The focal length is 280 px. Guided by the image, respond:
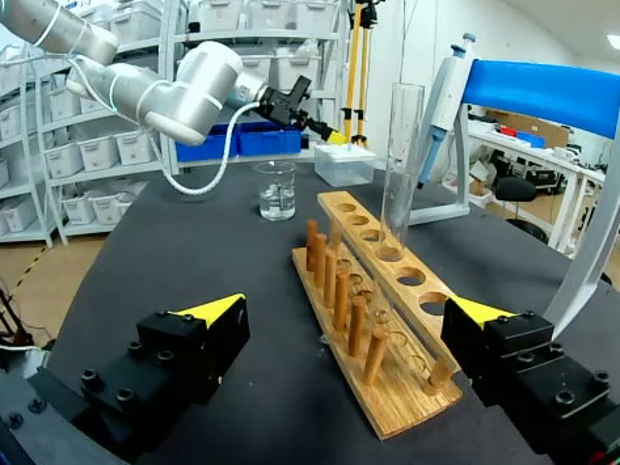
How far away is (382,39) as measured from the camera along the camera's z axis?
6.680 ft

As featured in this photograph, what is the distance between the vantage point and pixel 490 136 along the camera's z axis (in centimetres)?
160.5

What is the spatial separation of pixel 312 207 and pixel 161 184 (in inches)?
15.95

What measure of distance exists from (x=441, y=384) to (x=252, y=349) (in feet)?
0.514

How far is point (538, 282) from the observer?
0.868ft

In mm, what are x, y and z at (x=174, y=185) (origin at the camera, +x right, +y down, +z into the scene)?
(-284, -90, 522)

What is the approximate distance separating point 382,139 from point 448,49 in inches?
52.95

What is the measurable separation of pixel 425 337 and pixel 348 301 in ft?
0.364

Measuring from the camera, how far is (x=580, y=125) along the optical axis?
148 mm

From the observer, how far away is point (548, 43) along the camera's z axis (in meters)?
2.373

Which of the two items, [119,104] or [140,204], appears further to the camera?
[140,204]

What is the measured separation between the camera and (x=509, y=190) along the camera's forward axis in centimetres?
120.9

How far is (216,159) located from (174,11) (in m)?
1.061

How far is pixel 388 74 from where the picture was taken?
2209 mm

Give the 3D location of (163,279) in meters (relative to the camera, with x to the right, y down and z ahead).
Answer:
(-0.183, 0.062, 0.307)

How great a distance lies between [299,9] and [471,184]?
6.291ft

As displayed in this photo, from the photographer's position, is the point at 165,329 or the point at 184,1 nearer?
the point at 165,329

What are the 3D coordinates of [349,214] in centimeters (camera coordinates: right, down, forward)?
(3.8, -1.8, 26.5)

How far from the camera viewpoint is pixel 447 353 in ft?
0.403

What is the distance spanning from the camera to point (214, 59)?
0.363m

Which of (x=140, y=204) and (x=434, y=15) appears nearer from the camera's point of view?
(x=140, y=204)

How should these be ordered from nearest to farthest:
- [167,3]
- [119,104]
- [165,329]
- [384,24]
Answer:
[165,329] < [119,104] < [167,3] < [384,24]

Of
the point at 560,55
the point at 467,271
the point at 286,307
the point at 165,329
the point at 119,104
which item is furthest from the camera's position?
the point at 560,55
